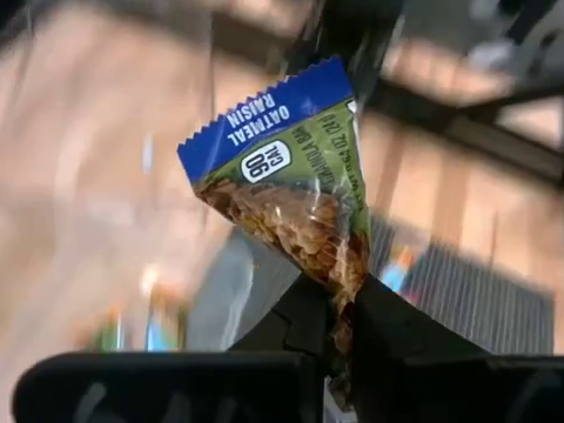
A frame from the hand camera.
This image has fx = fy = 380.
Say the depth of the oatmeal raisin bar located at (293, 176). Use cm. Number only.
9.2

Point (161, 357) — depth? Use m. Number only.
0.036

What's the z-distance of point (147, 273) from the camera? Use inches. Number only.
14.1

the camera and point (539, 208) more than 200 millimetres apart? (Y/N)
Y.

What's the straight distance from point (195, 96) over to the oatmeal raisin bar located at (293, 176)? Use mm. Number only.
421

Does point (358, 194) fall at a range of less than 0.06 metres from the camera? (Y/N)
N.

